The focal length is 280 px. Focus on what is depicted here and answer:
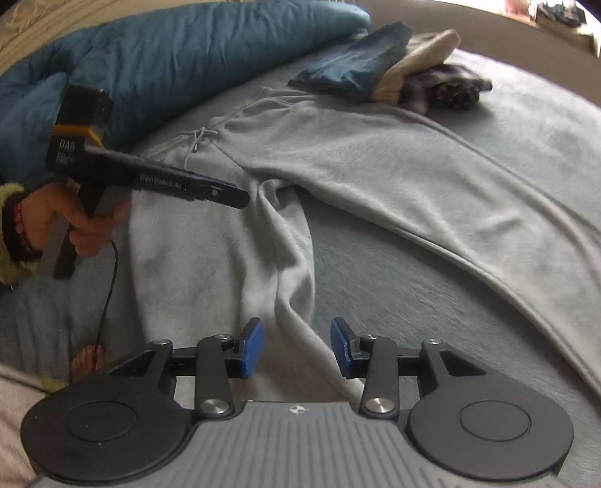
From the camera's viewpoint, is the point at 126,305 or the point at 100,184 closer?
the point at 100,184

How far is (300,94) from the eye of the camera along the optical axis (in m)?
0.531

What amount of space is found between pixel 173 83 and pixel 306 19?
0.453m

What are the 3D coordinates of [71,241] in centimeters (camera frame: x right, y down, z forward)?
(-21.0, -0.5, 19.7)

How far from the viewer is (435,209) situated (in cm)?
30.2

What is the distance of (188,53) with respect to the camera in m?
0.540

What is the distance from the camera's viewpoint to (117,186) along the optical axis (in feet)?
0.633

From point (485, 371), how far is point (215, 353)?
0.079m

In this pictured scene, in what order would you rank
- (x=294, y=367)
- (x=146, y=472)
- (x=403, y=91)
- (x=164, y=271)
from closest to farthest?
(x=146, y=472) → (x=294, y=367) → (x=164, y=271) → (x=403, y=91)

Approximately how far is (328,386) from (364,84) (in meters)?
0.477

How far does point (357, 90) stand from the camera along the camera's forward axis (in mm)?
448

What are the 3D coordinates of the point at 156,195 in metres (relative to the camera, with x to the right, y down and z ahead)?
(-0.241, -0.083, 0.426)

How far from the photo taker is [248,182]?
0.383 meters

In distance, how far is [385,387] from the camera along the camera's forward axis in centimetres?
6.0

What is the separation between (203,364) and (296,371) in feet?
0.600

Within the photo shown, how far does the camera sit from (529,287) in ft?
0.721

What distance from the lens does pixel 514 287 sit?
223mm

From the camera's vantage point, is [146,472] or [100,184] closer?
[146,472]

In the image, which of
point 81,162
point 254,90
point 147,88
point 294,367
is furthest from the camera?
point 254,90

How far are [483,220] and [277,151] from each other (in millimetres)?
302

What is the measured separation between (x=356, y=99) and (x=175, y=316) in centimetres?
45.4

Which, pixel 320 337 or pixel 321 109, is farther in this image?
pixel 321 109

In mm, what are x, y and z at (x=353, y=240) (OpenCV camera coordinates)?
(57, -3, 305)
